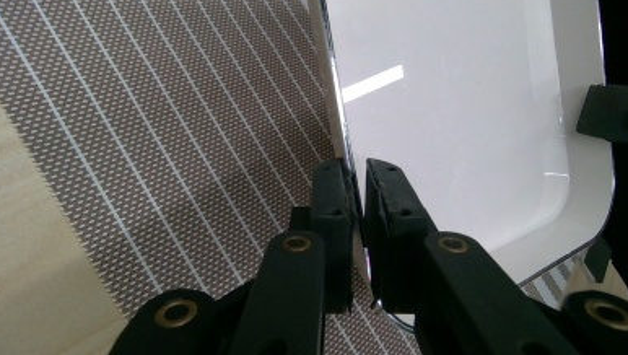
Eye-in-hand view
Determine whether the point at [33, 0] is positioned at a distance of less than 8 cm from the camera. No
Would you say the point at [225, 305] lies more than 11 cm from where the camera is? No
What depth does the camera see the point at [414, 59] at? 14.2 cm
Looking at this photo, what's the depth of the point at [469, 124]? 16.1 cm
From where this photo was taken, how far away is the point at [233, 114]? 16.0 cm
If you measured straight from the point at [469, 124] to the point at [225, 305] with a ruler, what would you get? 14.0 cm
